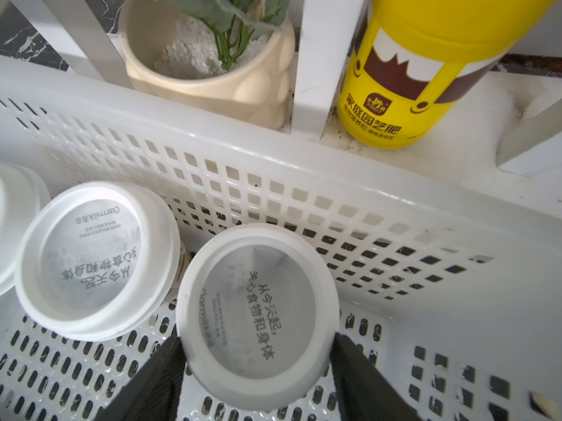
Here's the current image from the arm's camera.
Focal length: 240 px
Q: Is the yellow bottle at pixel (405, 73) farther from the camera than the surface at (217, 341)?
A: yes
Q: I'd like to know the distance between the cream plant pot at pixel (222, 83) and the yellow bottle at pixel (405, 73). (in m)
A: Somewhere around 0.093 m.
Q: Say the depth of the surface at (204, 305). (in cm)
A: The surface at (204, 305) sits about 9.4 cm away.
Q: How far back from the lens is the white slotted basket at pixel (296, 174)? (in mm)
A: 95 mm from the camera.
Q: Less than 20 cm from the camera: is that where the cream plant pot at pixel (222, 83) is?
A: yes
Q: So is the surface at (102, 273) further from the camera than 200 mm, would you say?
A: no
